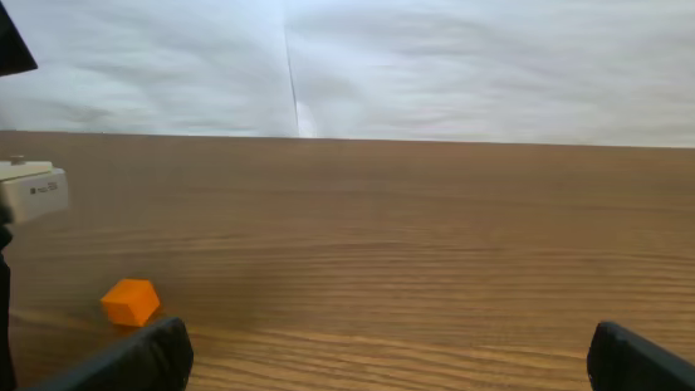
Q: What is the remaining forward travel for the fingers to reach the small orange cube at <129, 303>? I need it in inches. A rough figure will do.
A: about 7 inches
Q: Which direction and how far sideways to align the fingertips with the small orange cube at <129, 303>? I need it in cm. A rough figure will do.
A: 21 centimeters left
